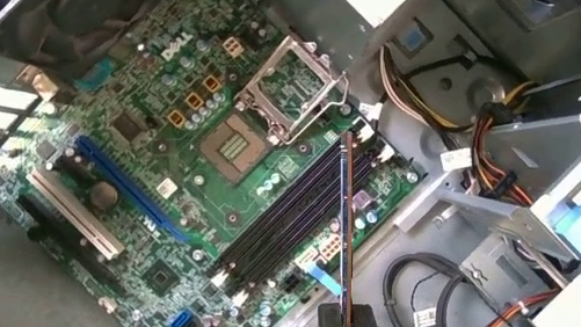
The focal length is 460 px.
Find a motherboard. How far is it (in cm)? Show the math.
Location: (178, 183)
Edges: (92, 293), (325, 59)
Size in pixels = sqrt((325 - 92)**2 + (293 - 59)**2) = 330 px
Real size ~ 24.9 cm
Distance = focal length * real size / size in pixels = 460 * 24.9 / 330 = 34.7 cm
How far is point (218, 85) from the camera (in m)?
0.34
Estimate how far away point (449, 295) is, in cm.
33.4
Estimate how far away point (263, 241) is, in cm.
34.3
